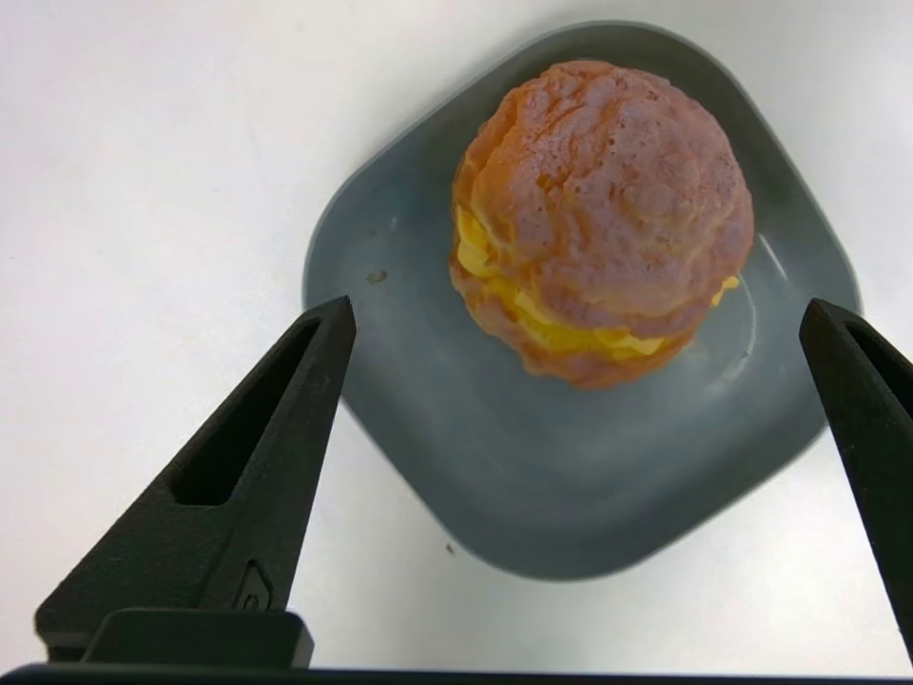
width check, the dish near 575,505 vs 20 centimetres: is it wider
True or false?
false
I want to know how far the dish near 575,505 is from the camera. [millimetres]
202 millimetres
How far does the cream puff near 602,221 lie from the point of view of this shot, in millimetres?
134 millimetres
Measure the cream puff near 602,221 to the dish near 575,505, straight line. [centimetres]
10.5 centimetres
